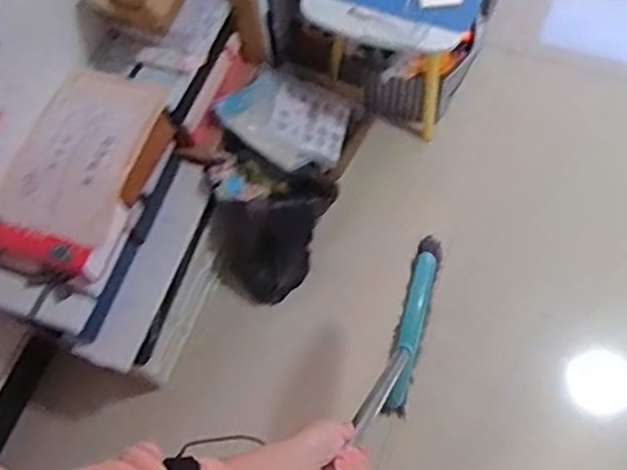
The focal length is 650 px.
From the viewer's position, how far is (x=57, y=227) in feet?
3.91

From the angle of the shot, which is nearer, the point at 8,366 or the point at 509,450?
the point at 8,366

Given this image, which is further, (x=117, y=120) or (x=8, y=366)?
(x=8, y=366)

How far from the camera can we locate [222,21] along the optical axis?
1375mm

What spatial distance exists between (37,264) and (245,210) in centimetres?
41.9

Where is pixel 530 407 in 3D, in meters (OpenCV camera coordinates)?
(0.628, 0.499, 1.869)

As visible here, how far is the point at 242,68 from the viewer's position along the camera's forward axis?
153.8 cm

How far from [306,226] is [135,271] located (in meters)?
0.37

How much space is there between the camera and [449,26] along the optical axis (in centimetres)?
136.7

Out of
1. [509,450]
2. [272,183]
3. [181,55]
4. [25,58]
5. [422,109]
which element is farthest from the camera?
[509,450]

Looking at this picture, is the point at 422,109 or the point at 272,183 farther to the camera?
the point at 422,109

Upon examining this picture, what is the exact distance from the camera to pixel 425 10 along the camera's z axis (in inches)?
54.53

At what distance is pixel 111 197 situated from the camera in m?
1.18

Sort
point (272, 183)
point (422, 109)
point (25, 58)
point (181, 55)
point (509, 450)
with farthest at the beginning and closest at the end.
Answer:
point (509, 450) → point (422, 109) → point (272, 183) → point (181, 55) → point (25, 58)

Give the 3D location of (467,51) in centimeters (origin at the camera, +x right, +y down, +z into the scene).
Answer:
(39.0, -46.3, 163.3)

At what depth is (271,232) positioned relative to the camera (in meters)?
1.42

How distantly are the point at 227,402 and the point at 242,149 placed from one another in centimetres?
60.0

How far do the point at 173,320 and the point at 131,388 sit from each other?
0.22 m

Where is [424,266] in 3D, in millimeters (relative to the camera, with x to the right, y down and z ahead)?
(192, 55, 1118)

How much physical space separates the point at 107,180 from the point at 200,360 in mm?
548

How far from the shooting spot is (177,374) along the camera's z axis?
1534 mm

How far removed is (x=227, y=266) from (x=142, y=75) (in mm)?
463

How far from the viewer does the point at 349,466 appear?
0.57 meters
